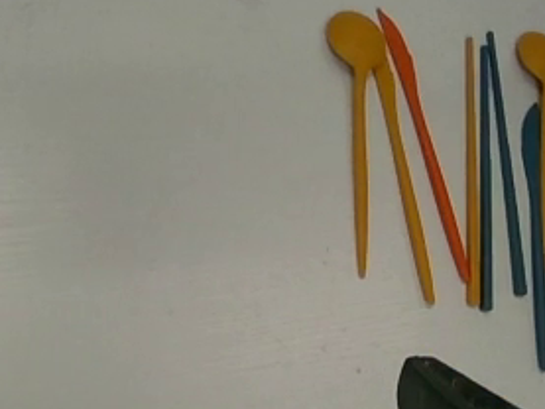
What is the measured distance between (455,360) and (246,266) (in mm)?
146

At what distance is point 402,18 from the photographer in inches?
21.00

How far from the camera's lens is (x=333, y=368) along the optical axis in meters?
0.45

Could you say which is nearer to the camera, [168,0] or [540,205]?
[168,0]

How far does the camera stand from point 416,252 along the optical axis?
1.594ft

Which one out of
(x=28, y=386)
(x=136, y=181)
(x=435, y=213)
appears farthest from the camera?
(x=435, y=213)

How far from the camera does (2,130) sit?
1.357 ft

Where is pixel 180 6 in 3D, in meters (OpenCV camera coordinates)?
(-0.056, -0.118, 0.474)

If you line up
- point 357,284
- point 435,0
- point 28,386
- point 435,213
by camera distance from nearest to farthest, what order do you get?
point 28,386, point 357,284, point 435,213, point 435,0

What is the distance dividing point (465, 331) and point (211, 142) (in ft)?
0.65

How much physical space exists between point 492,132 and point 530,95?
0.151 ft

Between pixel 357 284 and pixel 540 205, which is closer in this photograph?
pixel 357 284

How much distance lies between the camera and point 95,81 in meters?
0.44

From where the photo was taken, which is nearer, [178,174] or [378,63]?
[178,174]

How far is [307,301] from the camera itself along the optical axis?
452mm

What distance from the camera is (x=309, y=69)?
1.626 ft

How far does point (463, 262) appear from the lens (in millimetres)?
496

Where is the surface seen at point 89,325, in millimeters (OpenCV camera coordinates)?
(-98, 65, 402)

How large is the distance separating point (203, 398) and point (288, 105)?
0.612ft

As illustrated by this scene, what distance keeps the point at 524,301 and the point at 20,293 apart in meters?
0.32

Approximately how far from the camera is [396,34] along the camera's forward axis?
0.53 metres

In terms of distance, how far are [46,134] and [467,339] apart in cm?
28.3

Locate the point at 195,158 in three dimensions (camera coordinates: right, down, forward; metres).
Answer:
(-0.045, -0.026, 0.451)
